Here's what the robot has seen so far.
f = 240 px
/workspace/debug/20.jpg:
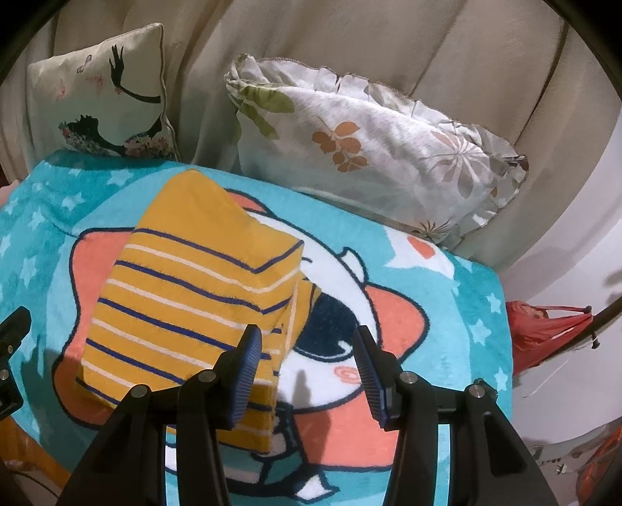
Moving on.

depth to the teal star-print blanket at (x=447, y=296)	354 mm
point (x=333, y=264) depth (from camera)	329 mm
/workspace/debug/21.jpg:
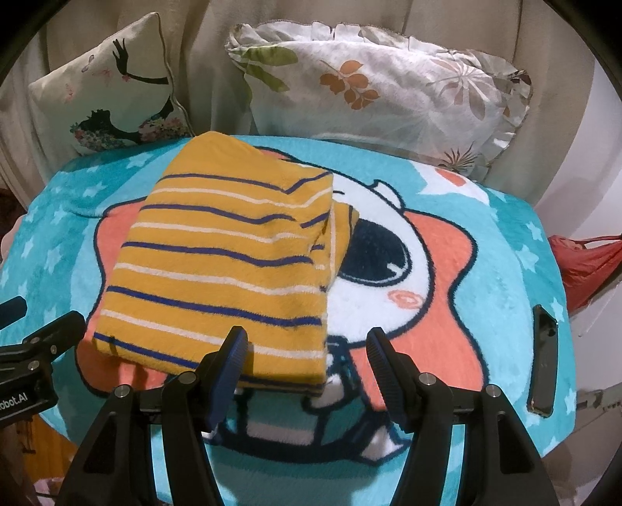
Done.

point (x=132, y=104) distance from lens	243 mm
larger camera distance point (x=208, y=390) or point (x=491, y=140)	Point (x=491, y=140)
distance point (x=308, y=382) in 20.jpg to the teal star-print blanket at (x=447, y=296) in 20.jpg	275 mm
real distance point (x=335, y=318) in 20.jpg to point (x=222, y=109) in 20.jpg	366 mm
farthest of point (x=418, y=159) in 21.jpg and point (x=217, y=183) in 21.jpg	Point (x=418, y=159) in 21.jpg
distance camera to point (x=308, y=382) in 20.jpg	236 mm
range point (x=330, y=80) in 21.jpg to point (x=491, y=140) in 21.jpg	292 mm
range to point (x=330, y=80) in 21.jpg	253 mm
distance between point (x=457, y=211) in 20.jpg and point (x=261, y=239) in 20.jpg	327 mm
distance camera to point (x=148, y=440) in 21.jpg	53 mm
